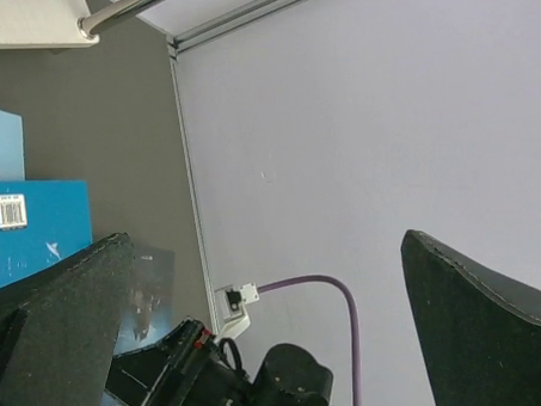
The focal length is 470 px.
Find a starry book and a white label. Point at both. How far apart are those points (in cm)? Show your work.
Starry book: pixel (146, 318), depth ~ 64.6 cm
White label: pixel (11, 205), depth ~ 47.6 cm
Difference in the image plane ~ 19.1 cm
Depth difference = 64.6 - 47.6 = 17.0 cm
Distance = sqrt(difference in the image plane**2 + depth difference**2) = sqrt(19.1**2 + 17.0**2) = 25.6 cm
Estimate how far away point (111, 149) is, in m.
0.704
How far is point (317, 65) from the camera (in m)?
0.886
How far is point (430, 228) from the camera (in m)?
0.774
